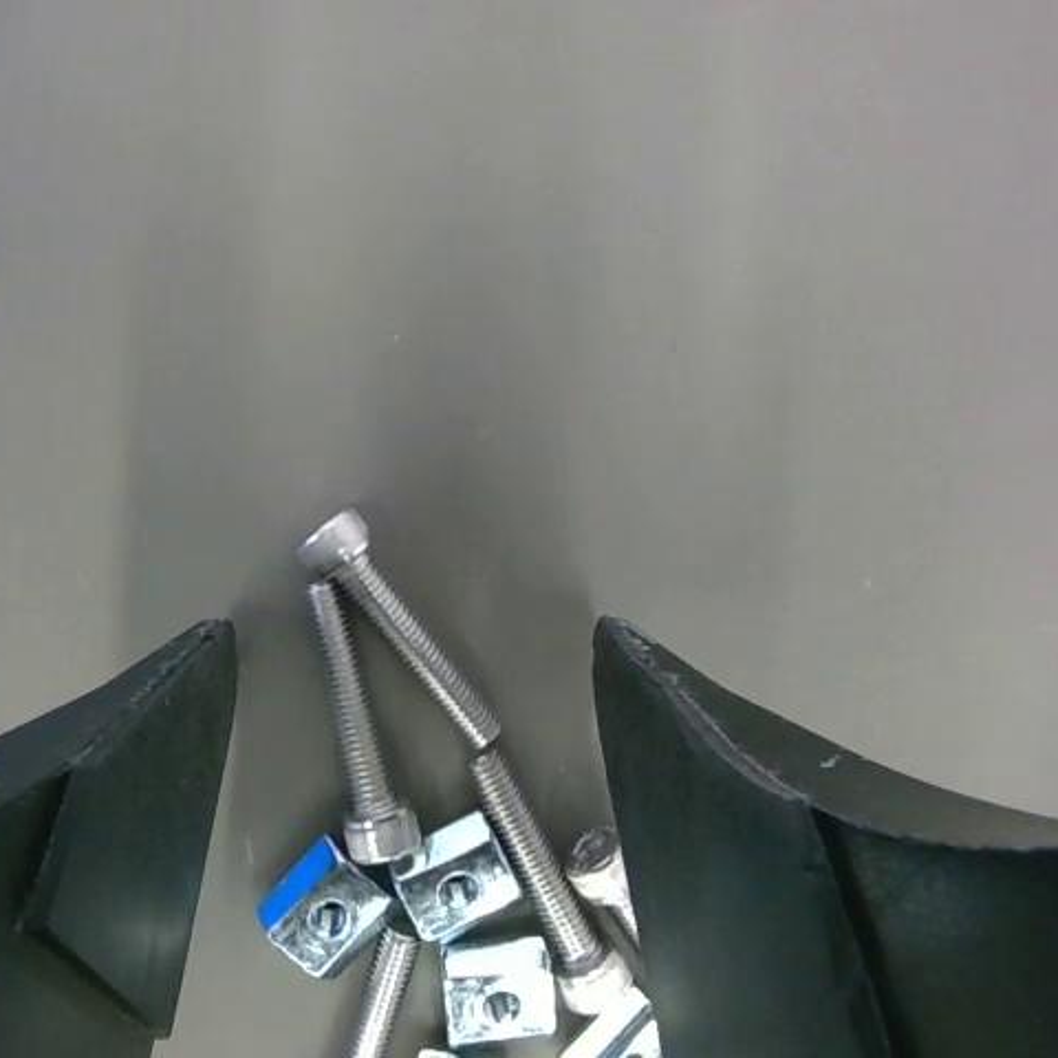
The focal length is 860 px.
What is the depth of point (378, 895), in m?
0.152
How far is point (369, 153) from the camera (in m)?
0.153
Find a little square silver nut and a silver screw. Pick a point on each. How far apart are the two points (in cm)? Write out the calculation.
Little square silver nut: at (455, 882), depth ≈ 15.3 cm
Silver screw: at (397, 953), depth ≈ 15.3 cm
Offset in the image plane ≈ 1.6 cm
Depth offset = 15.3 − 15.3 = 0.0 cm
Straight-line distance = √(offset in the image plane² + depth offset²) = √(1.6² + 0.0²) = 1.6 cm
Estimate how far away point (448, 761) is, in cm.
15.6
